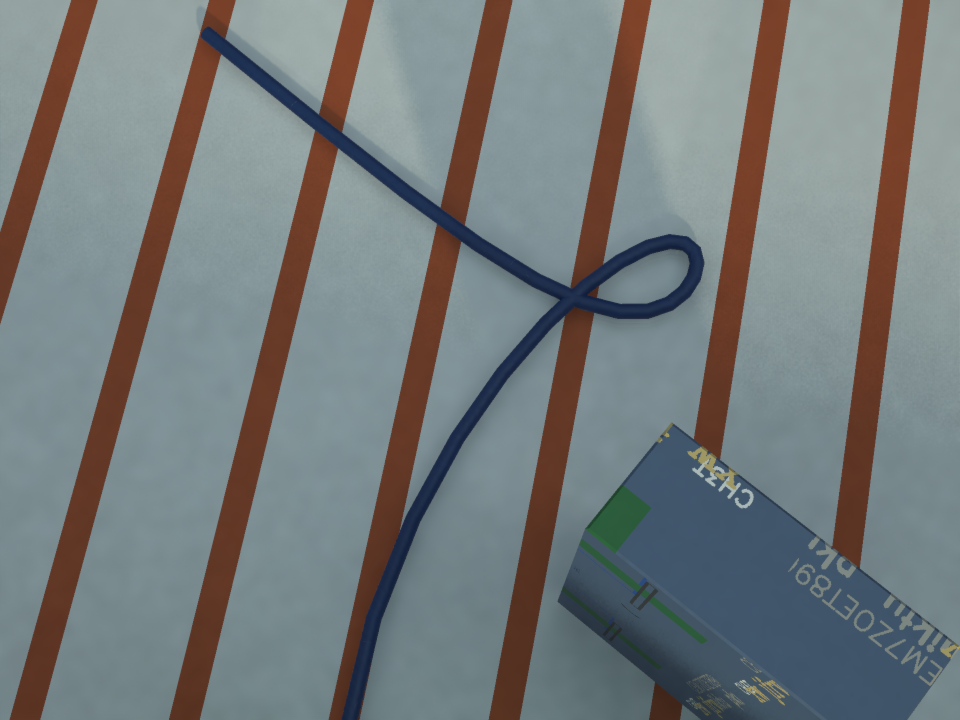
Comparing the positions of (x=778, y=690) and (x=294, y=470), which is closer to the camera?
(x=778, y=690)

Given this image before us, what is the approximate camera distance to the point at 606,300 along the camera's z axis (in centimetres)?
58.5

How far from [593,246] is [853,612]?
252 millimetres

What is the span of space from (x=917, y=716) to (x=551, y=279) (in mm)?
222

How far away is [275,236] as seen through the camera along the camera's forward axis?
599 millimetres

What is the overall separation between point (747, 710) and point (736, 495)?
9.4 cm

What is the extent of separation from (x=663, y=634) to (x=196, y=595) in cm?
20.6

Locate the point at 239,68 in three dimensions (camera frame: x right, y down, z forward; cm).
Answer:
(-10.4, -12.6, 61.7)

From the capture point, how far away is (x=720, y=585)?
38.0 centimetres

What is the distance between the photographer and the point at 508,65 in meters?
0.62

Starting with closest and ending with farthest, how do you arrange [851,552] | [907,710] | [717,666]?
[907,710]
[717,666]
[851,552]

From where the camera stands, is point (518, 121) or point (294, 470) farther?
point (518, 121)

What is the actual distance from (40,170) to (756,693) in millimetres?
377

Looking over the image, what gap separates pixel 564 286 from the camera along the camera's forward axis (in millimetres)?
586

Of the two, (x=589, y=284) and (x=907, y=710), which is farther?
(x=589, y=284)

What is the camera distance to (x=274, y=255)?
597 mm

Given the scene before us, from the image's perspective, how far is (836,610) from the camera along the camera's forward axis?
14.89 inches

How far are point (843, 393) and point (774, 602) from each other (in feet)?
0.71

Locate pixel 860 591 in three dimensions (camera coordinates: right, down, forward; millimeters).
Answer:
(101, 62, 379)

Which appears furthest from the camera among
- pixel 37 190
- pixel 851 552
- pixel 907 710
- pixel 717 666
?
pixel 37 190

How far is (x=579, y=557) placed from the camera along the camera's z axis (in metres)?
0.43

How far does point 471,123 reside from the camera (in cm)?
61.2

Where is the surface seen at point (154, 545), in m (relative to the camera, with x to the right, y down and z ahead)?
(-0.129, 0.073, 0.564)
